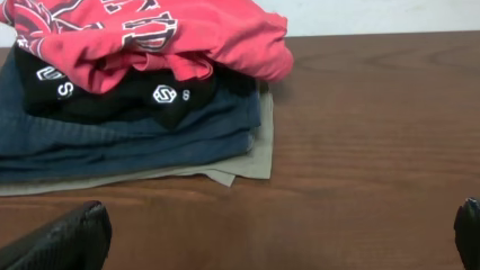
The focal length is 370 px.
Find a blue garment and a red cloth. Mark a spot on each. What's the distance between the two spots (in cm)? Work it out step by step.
Blue garment: pixel (17, 146), depth ≈ 28.3 cm
Red cloth: pixel (158, 19), depth ≈ 30.7 cm
Gap in the image plane ≈ 14.6 cm
Depth gap = 30.7 - 28.3 = 2.4 cm
Straight-line distance = √(gap in the image plane² + depth gap²) = √(14.6² + 2.4²) = 14.8 cm
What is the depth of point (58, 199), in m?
0.313
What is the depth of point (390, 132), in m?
0.395
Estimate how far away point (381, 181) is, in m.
0.333
